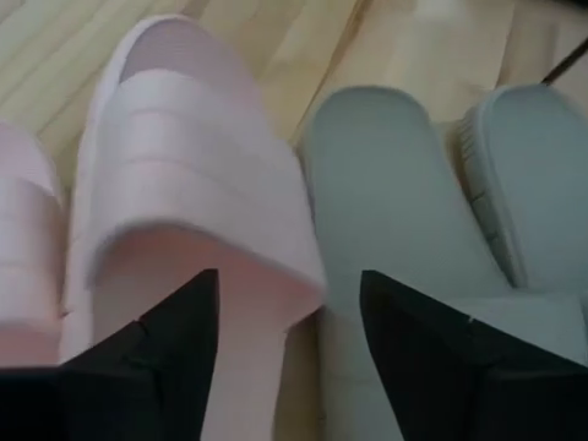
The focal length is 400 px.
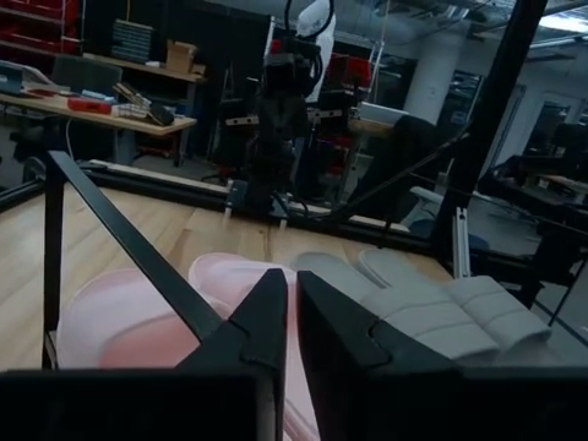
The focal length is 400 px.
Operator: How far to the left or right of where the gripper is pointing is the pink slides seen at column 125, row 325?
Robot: Left 3.5 in
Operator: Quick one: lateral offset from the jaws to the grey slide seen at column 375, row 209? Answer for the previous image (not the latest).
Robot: Right 2.0 in
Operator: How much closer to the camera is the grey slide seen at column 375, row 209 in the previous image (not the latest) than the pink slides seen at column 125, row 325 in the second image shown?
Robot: 1.3 in
